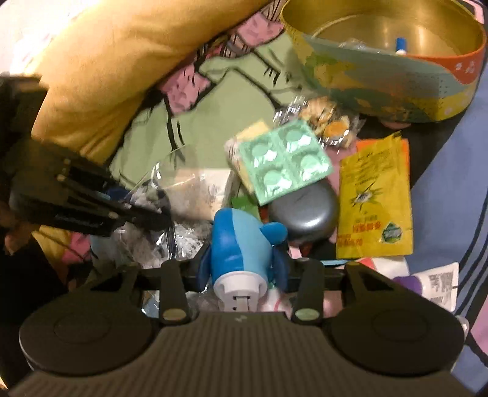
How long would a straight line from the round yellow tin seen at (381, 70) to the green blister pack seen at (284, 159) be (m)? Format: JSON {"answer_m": 0.122}
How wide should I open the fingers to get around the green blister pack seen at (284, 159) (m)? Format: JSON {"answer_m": 0.070}
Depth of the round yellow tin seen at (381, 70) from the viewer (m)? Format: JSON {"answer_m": 0.144}
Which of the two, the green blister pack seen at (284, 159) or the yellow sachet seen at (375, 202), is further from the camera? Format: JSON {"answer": "green blister pack"}
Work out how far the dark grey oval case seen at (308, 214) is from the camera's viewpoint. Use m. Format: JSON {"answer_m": 0.168}
